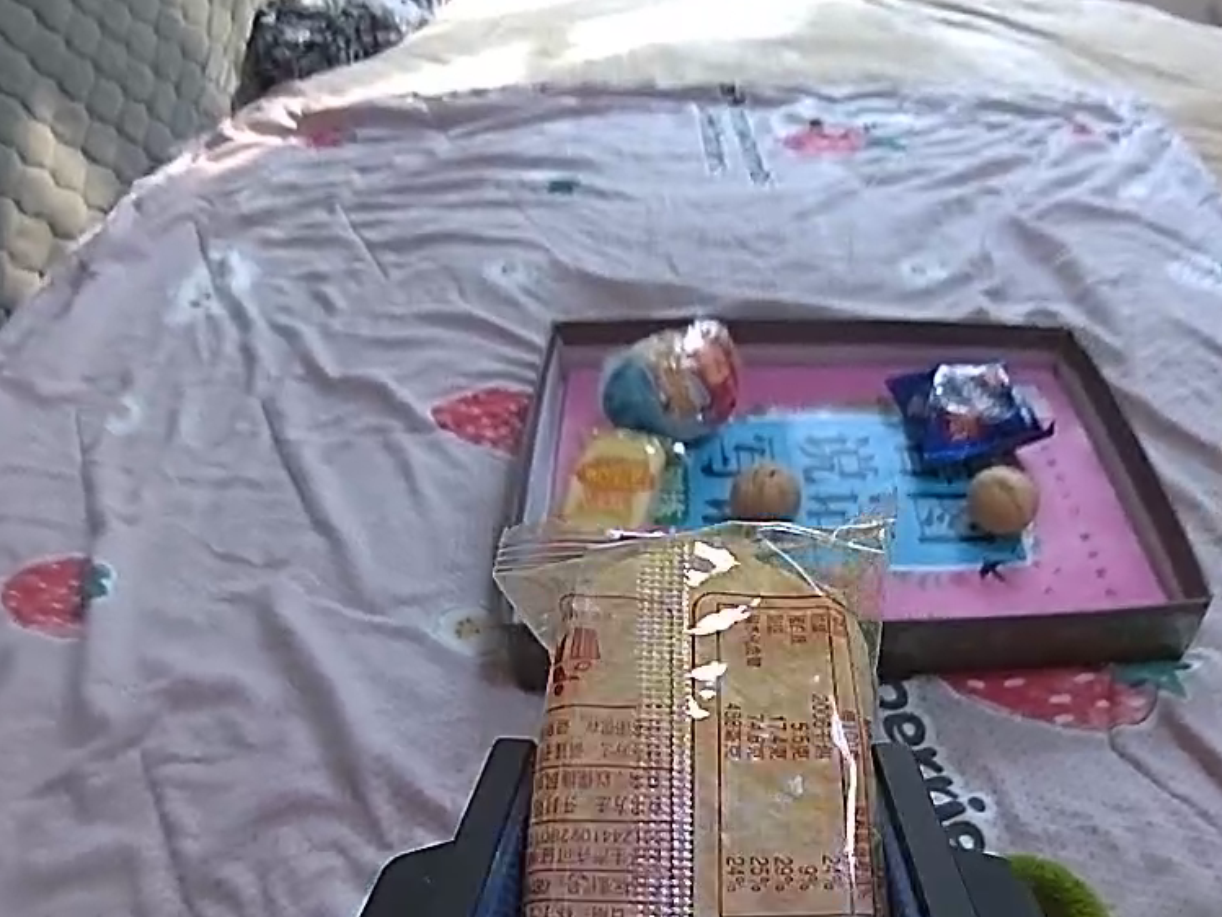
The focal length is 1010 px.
Which way should I push the blue packet located at x=966, y=410 to get it farther from the round blue-and-orange snack: right or left, from the camera's view?
right

In a depth map coloured red for near and blue for far, would the wrapped yellow bread packet located at x=703, y=862 be redder than the round blue-and-orange snack?
yes

Reading the image from its left edge, does the blue packet located at x=966, y=410 come later than the round blue-and-orange snack?
yes

Cutting a taut straight cable from the camera to each object, which object, the wrapped yellow bread packet located at x=703, y=862 or the round blue-and-orange snack, gets the longer cable?
the round blue-and-orange snack

